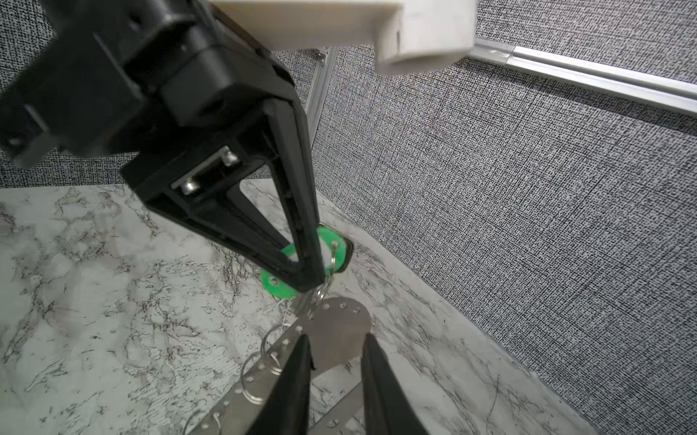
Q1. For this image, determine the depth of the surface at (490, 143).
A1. 52 cm.

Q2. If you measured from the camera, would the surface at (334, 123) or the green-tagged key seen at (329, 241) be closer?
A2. The green-tagged key seen at (329, 241).

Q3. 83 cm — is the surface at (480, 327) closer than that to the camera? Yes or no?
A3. Yes.

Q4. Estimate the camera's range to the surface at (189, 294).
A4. 37 cm.

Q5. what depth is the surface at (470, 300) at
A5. 57 cm.

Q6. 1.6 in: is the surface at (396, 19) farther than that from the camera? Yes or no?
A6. Yes.

